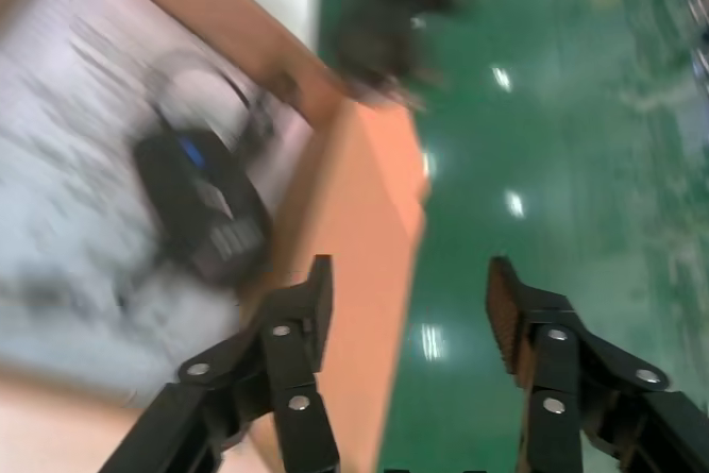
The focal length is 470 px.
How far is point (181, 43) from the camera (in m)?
0.292
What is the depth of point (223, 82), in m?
0.306
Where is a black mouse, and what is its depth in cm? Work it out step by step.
Position in the image: (204, 219)
Endpoints: (158, 131), (242, 278)
Apparent size = sqrt((242 - 158)^2 + (278 - 131)^2) = 169 px
Physical size: about 9.7 cm
Depth = focal length * physical size / apparent size = 470 * 9.7 / 169 = 27.0 cm
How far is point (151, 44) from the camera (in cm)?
27.9
